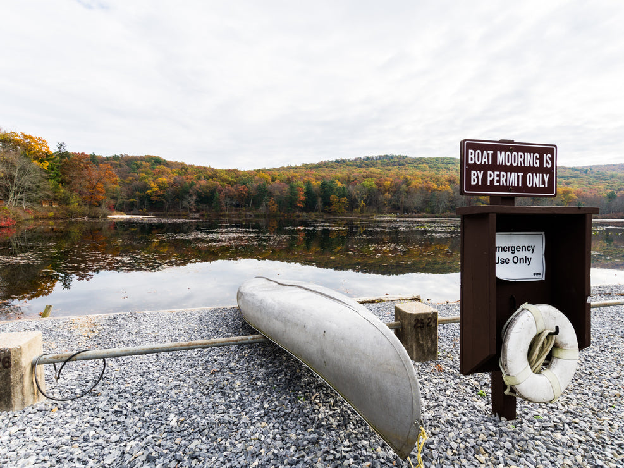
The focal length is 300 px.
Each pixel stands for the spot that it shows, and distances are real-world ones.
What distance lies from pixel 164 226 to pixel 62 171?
95.4ft

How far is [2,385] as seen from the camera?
9.16 ft

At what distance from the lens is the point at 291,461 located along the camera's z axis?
2342 mm

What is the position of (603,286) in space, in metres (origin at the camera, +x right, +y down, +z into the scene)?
(8.41, 1.53, 8.74)

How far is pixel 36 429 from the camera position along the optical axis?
269 cm

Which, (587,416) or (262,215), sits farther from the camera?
(262,215)

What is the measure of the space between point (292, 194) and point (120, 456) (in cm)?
6891

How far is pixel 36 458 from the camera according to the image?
93.1 inches

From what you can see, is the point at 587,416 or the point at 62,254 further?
the point at 62,254

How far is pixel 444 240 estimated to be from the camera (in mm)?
22040

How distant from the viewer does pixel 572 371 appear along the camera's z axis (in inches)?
93.1

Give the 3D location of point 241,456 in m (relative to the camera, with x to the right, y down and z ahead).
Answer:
(-0.56, 1.75, 2.40)

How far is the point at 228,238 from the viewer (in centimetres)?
2462

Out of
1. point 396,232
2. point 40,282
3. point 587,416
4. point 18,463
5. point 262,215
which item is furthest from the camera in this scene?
point 262,215

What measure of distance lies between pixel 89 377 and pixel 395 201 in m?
74.3

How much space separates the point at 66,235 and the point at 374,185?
6620 cm

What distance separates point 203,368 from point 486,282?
3.47 metres

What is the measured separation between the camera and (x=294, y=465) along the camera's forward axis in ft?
7.59

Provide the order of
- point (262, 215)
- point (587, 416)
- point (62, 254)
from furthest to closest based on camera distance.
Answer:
point (262, 215)
point (62, 254)
point (587, 416)

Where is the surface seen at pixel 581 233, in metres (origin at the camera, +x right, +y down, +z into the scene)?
(2.19, 0.00, 2.46)

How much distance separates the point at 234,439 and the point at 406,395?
1505mm

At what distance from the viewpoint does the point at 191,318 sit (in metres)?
6.28

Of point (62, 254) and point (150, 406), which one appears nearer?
point (150, 406)
